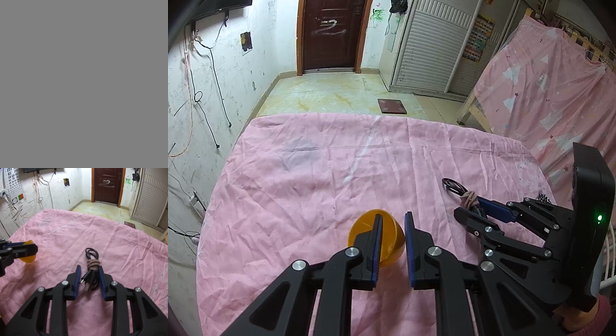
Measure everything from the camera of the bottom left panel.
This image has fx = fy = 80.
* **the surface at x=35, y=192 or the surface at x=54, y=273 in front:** the surface at x=54, y=273
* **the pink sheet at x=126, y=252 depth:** 14.1 cm
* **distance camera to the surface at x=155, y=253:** 12.9 cm
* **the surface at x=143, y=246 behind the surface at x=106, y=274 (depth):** 4.6 cm
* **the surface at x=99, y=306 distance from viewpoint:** 9.3 cm
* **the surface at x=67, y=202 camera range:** 152.1 cm
